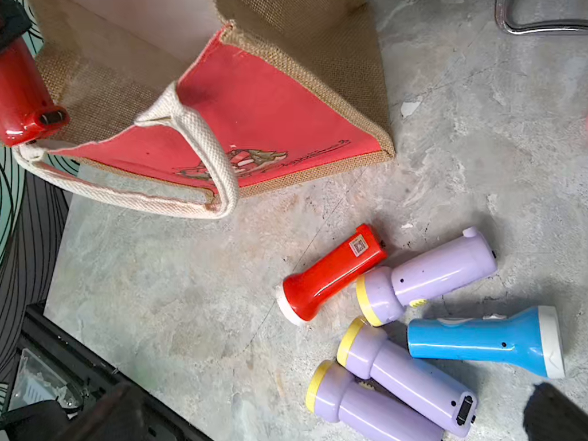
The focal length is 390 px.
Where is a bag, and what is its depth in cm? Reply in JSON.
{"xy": [270, 102], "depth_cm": 27.3}
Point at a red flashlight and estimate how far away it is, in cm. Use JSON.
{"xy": [309, 287], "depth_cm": 38.5}
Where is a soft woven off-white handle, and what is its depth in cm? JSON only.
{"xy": [167, 112], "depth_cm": 22.5}
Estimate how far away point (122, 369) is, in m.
0.536
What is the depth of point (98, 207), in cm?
61.1
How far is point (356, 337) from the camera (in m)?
0.352
